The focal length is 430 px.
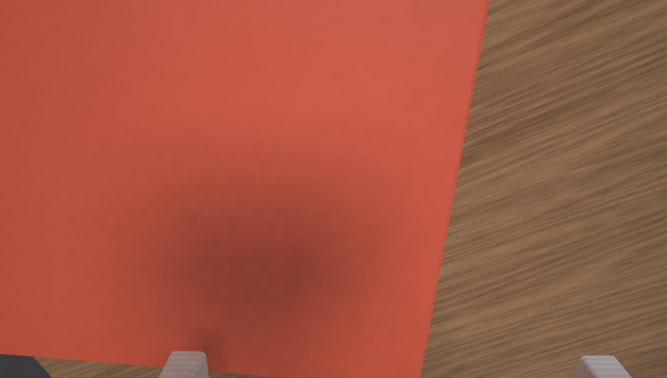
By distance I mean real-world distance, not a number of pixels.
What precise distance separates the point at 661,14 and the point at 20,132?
20.7 centimetres

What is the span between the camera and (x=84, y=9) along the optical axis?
0.079 m

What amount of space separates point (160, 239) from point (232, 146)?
0.094 feet

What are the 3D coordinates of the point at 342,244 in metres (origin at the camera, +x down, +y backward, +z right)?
(0.012, -0.095, 0.002)

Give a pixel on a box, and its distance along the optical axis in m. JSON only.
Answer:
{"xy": [230, 179], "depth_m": 0.091}

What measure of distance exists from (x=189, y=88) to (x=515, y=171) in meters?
0.148

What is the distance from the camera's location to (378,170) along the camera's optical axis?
0.289 feet

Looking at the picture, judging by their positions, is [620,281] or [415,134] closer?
[415,134]

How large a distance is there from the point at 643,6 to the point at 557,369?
0.175 m

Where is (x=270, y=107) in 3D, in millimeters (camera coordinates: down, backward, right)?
(-16, -84, -12)

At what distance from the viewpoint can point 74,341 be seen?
110mm

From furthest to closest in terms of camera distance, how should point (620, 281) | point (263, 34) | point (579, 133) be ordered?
point (620, 281)
point (579, 133)
point (263, 34)

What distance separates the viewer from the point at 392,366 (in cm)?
10.8

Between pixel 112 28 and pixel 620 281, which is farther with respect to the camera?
pixel 620 281

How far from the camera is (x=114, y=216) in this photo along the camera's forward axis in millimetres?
95

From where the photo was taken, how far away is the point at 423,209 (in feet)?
0.299

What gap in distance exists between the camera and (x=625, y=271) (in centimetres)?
20.1

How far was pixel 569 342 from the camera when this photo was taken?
0.218 m
